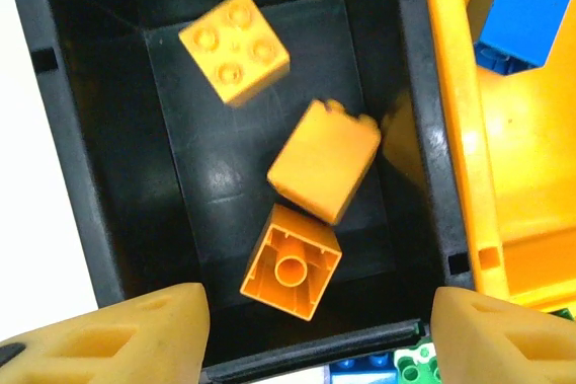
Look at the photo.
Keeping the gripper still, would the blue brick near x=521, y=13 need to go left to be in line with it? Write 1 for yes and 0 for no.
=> 1
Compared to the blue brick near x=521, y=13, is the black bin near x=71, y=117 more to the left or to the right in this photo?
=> left
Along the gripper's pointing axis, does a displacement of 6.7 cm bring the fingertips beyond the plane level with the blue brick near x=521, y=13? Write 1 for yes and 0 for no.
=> 0
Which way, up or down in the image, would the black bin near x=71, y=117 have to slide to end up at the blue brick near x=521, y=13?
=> up
